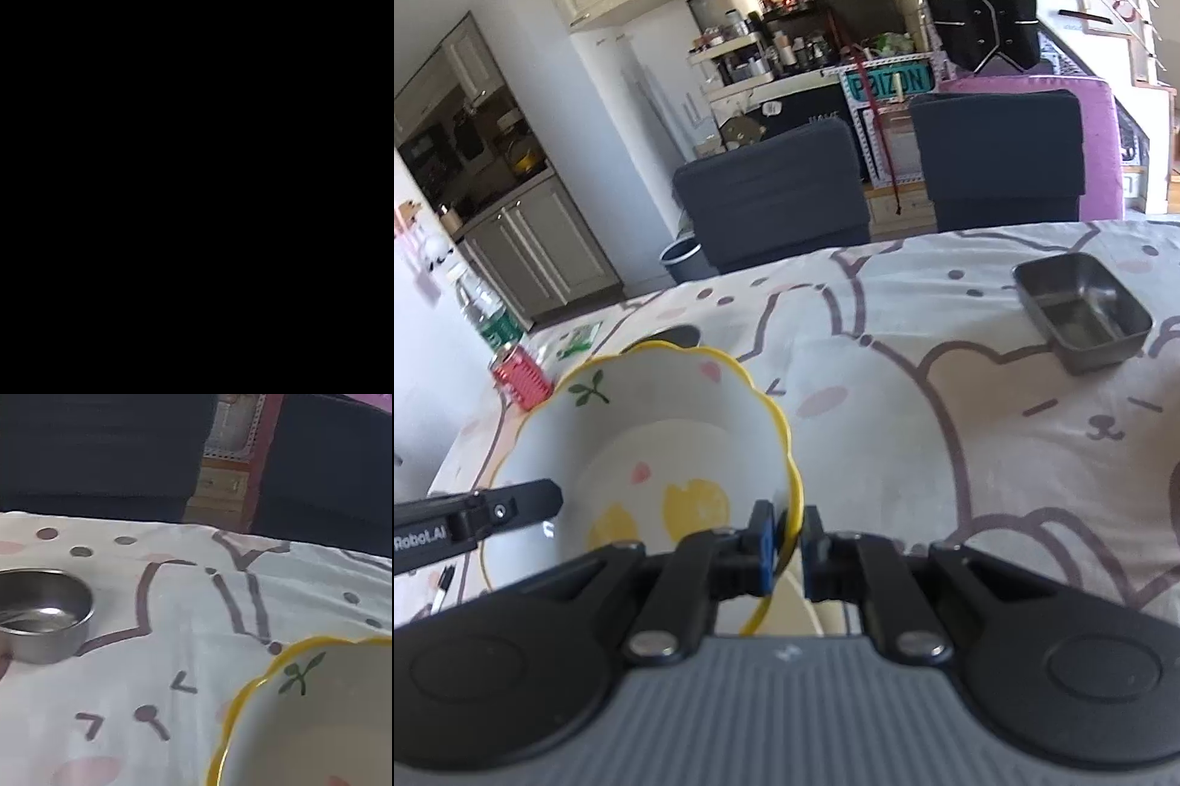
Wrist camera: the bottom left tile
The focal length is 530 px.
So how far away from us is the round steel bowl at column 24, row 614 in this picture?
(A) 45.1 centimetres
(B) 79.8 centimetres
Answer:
A
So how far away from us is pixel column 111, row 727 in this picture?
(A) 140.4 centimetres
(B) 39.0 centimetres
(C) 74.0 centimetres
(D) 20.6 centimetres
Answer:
B
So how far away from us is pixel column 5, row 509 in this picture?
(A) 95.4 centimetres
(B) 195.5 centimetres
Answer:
A
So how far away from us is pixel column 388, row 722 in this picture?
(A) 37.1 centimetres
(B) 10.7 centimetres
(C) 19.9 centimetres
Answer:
C
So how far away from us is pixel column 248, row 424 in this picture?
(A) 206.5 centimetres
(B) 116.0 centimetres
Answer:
A
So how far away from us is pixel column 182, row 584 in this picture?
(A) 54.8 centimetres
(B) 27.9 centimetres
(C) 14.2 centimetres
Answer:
A
